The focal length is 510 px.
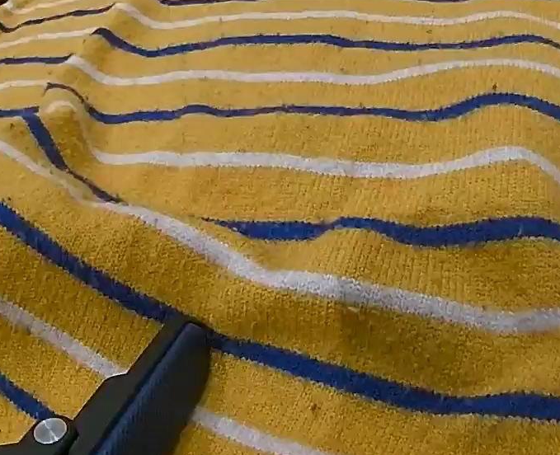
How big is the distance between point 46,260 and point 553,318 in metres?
0.123

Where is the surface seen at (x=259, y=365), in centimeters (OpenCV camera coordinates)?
(-0.5, 3.0, 10.8)

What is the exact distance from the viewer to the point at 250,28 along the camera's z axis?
20.5 cm

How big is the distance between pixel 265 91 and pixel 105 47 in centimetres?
9.4

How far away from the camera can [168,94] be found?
0.191 m

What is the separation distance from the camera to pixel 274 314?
11.1 cm

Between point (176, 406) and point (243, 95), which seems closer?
point (176, 406)

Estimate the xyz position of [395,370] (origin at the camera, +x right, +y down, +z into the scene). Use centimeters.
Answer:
(2.2, 2.9, 9.8)

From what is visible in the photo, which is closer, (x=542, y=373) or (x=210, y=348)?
(x=542, y=373)

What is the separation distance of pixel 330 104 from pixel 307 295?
78 millimetres

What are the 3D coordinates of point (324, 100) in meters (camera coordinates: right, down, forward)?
(0.014, -0.042, 0.165)

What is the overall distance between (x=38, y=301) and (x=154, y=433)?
55mm

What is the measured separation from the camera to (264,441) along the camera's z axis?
9.7 centimetres

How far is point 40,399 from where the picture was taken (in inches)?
4.66

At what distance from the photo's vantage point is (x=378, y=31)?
183 mm

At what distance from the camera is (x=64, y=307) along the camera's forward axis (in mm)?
124

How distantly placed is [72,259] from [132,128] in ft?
0.242

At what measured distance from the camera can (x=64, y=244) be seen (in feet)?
0.413

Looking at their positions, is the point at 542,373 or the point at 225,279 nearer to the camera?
the point at 542,373

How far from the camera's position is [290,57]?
185 mm

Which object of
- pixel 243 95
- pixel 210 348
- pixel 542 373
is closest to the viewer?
pixel 542 373

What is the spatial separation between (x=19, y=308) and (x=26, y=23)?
0.227m

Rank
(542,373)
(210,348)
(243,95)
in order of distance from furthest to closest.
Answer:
1. (243,95)
2. (210,348)
3. (542,373)
